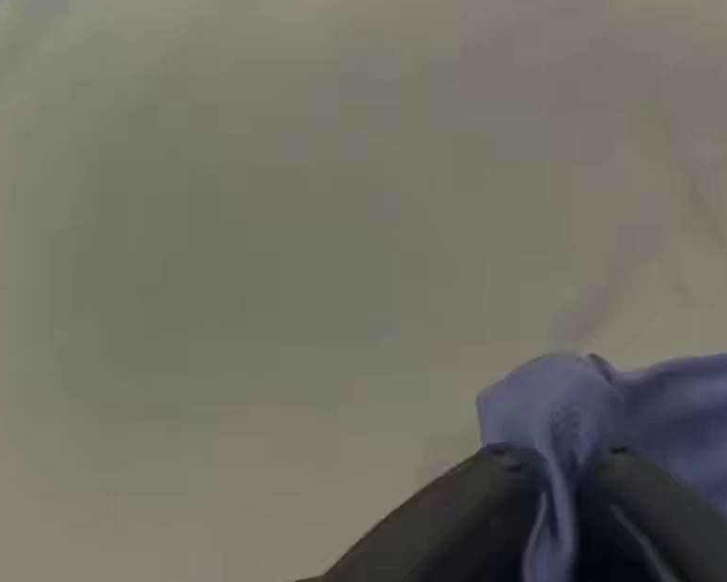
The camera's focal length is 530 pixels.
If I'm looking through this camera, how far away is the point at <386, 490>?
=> around 0.141 m
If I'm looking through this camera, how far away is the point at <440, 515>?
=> around 0.082 m
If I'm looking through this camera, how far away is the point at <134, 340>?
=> around 0.196 m
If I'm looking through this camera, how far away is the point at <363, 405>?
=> around 0.156 m
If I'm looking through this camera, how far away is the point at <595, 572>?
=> around 0.084 m
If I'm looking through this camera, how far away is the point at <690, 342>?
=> around 0.132 m
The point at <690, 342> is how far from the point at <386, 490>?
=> around 0.095 m
